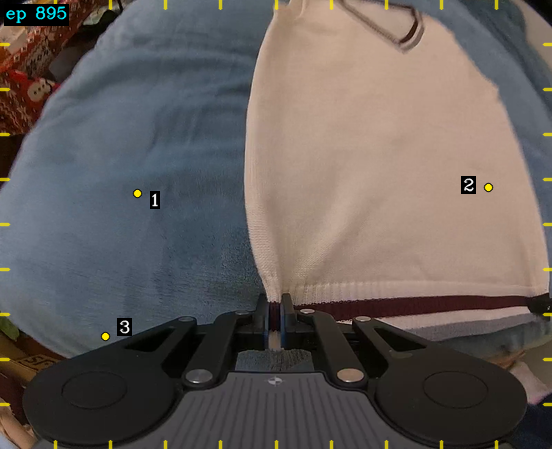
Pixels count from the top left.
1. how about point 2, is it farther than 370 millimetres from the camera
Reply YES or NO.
NO
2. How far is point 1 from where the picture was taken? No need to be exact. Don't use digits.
One hundred seventy-four millimetres
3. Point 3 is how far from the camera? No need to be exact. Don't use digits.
One hundred fifty-one millimetres
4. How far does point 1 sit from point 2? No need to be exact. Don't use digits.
Three hundred seventy-two millimetres
